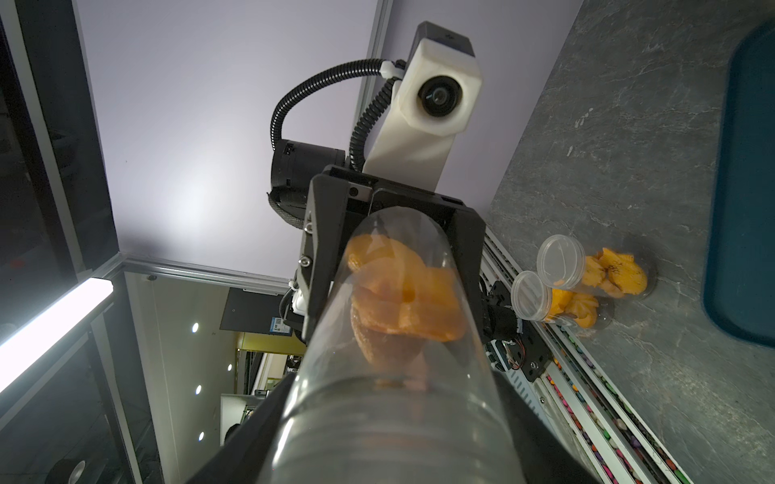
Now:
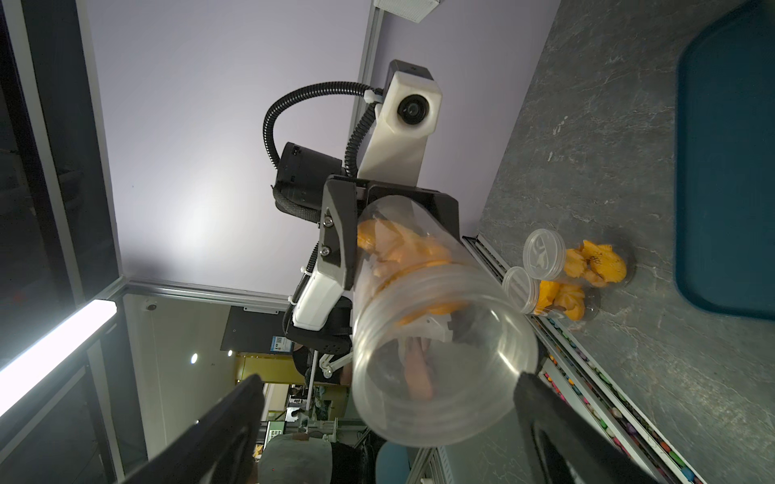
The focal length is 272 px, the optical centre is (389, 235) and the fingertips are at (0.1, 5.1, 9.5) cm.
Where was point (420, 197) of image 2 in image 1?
[437, 212]
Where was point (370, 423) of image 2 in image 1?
out of view
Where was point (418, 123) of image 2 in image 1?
[445, 115]
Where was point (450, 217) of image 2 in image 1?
[471, 247]
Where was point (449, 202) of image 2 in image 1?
[475, 225]
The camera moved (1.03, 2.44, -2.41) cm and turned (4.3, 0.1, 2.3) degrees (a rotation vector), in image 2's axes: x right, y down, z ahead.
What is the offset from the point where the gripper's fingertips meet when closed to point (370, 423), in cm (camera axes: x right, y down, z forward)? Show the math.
Same point in image 1: out of view, so can't triangulate
Depth by eye ≈ 9.6 cm
Right of the camera ≈ -0.7 cm
Down from the camera ≈ 6.2 cm
From the fingertips = (right, down, depth) − fingertips = (-0.7, 6.2, 9.6) − (0.1, 5.1, 9.5) = (-0.8, 1.1, 0.1) cm
Would closing now pinch that exact spot? maybe
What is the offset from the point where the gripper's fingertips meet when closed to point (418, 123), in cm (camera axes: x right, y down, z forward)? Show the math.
Same point in image 1: (445, 115)
Lens distortion: small
Corrected for the turn = (445, 115) rotated by (-4.3, -0.1, -2.3) degrees = (439, 137)
Parallax in x = 439 − 418 = 21 px
Pixels from centre = 439 − 389 = 50 px
Depth = (focal length × move right − pixels from centre × move ahead) / parallax = (272 × 1.03 − 50 × (-2.41)) / 21 = (280.16 − (-120.5)) / 21 = 400.66 / 21 = 19.1 cm
Right of the camera ≈ 2.1 cm
Down from the camera ≈ -7.3 cm
From the fingertips = (right, down, depth) − fingertips = (2.1, -7.3, 19.1) − (0.1, 5.1, 9.5) = (2.0, -12.4, 9.6) cm
Would closing now pinch that exact spot? no
